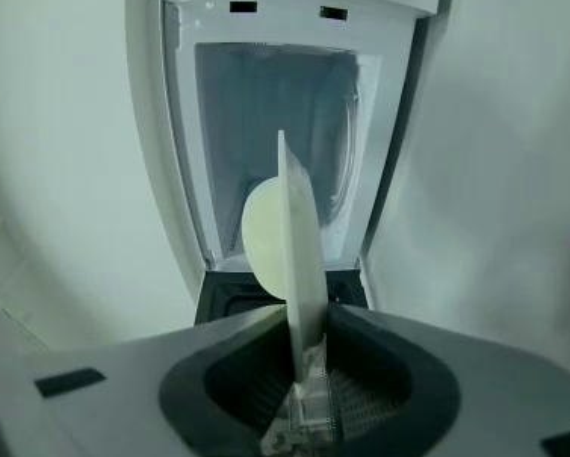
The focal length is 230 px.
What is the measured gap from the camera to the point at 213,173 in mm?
266

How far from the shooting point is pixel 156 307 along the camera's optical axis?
5.256ft

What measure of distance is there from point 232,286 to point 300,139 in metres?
0.337

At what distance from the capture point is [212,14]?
0.142m

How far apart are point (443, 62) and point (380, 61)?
59 mm

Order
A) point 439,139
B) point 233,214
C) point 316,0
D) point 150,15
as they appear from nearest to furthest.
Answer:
point 316,0, point 439,139, point 233,214, point 150,15

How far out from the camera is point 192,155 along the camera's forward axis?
9.10 inches

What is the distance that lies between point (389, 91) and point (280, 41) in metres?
0.115

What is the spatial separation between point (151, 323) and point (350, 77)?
2.160 m

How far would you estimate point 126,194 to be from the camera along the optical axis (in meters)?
0.974

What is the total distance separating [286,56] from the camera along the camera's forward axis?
0.352 m

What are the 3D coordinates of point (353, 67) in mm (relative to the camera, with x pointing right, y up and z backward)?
(86, 212, -247)

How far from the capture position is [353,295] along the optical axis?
1.030 ft

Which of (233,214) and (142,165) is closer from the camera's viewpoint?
(233,214)

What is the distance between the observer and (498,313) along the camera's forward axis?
0.382ft

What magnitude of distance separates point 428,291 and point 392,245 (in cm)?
8.3

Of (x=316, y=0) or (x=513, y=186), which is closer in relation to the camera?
(x=513, y=186)

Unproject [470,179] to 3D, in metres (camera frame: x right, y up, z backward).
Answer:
(0.139, 0.034, -0.135)

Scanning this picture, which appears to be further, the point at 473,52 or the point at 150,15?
the point at 150,15

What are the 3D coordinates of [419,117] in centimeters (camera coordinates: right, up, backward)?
(13.6, 11.2, -19.0)

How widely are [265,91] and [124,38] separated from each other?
66.4 centimetres

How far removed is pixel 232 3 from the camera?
0.136m

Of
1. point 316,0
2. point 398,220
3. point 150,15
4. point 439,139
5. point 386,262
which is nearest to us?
point 316,0
